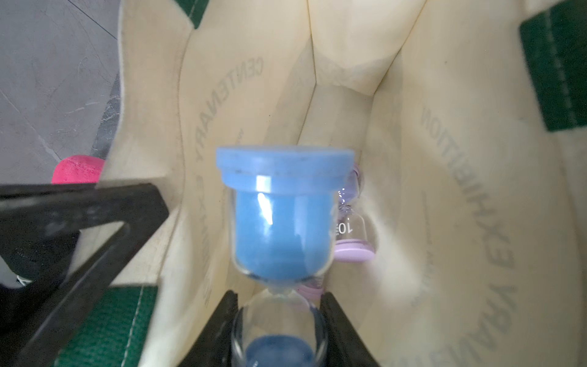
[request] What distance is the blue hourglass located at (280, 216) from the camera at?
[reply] Estimated at 66 millimeters.
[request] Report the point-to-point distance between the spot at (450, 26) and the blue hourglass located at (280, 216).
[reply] approx 142 millimeters
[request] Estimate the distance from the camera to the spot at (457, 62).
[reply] The spot at (457, 62) sits about 115 millimeters away.
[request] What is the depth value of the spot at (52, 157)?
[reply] Its depth is about 379 millimeters.
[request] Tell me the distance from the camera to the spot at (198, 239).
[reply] It's 119 millimeters away.
